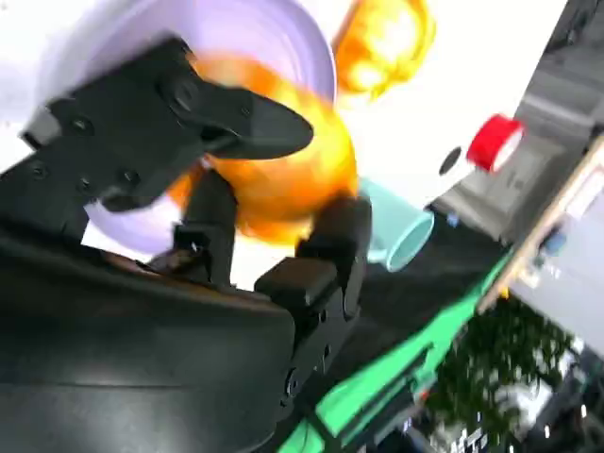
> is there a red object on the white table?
yes, there is
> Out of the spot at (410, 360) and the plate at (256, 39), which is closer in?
The plate at (256, 39)
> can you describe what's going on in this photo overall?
a black gripper is holding a blurry orange-brown item over a light purple dish on a white surface. another similar golden item, a pale teal cup and a red round object are nearby. the background is cluttered, with a bright green strip and some dark green foliage-like stuff.
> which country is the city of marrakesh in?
morocco
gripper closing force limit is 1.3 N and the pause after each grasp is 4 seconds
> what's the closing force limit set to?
1.3 N
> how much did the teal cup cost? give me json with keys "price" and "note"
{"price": null, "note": "can't tell the price from a photo"}
